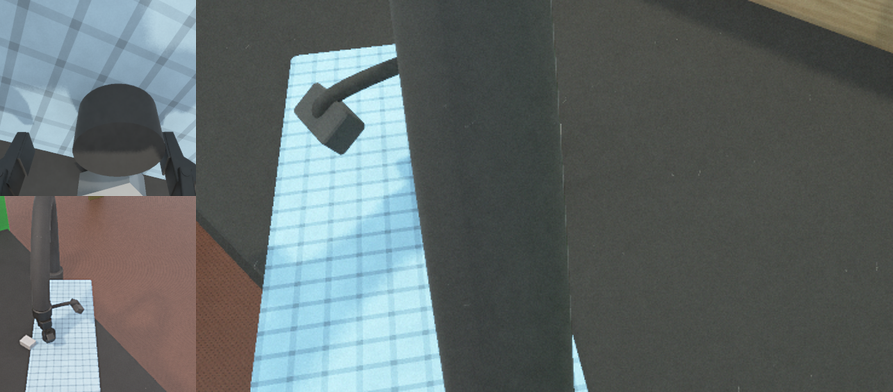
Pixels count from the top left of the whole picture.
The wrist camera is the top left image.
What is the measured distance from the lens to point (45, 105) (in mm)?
143

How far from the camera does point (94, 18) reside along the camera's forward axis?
0.10 m

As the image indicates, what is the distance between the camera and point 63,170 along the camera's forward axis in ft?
0.66

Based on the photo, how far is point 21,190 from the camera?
0.745 ft

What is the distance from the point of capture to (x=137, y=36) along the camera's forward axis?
10.6cm

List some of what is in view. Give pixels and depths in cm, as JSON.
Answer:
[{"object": "cap", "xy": [118, 131], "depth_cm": 11.0}, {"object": "block", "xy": [110, 190], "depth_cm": 17.5}]

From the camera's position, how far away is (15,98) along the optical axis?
0.14 m

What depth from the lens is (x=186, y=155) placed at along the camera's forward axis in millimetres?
176

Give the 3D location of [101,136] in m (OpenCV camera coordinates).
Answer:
(0.002, 0.019, 0.113)

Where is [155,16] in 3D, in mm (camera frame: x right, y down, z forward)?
(27, -39, 98)

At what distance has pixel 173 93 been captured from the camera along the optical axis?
0.430ft
